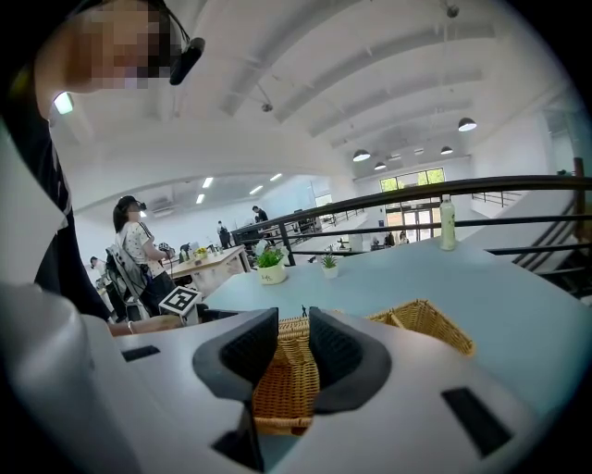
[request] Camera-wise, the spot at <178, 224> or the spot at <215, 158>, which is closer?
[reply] The spot at <215, 158> is closer to the camera.
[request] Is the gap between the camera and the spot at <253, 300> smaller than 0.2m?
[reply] no
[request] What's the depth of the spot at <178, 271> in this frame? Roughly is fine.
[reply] 1.3m.
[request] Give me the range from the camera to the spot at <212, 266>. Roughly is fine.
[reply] About 1.3m.
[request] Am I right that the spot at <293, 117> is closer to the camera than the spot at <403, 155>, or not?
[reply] yes
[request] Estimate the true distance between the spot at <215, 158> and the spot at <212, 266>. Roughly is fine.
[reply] About 2.0m apart.
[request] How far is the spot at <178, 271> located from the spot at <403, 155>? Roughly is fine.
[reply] Roughly 6.8m.
